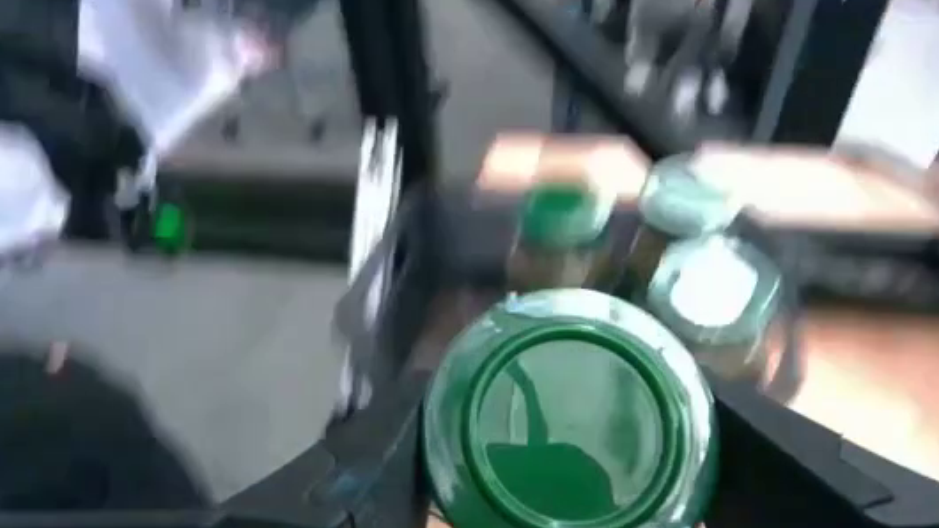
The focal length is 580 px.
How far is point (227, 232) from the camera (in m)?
0.426
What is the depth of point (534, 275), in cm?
26.5
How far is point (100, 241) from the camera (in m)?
0.428
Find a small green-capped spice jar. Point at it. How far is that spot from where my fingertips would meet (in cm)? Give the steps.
Where the fingertips would meet: pixel (548, 399), depth ~ 10.9 cm
Small green-capped spice jar: pixel (569, 438), depth ~ 7.9 cm
Forward = object depth - fingertip depth = 7.9 - 10.9 = -3.0 cm
Right of the fingertips ~ 0.0 cm
Down from the fingertips ~ 0.0 cm
Total distance = sqrt(forward**2 + right**2 + down**2) = sqrt((-3.0)**2 + 0.0**2 + 0.0**2) = 3.0 cm
